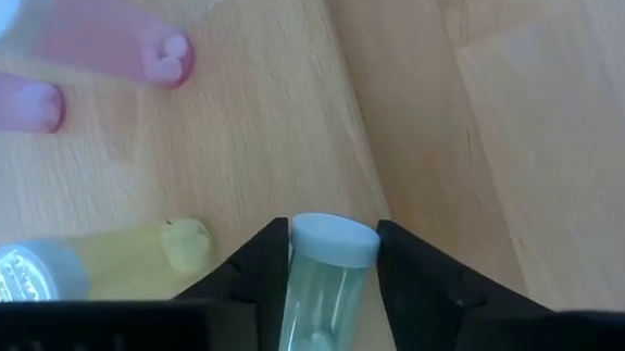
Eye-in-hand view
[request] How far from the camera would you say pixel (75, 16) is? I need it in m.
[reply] 0.086 m.
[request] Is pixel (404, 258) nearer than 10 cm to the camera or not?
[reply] Yes.
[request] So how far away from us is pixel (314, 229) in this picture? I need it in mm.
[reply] 97 mm.
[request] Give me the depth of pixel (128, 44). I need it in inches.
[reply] 4.3 in.
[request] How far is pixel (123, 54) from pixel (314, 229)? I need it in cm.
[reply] 8.1 cm.
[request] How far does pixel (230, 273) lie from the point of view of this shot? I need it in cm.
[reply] 6.9 cm.
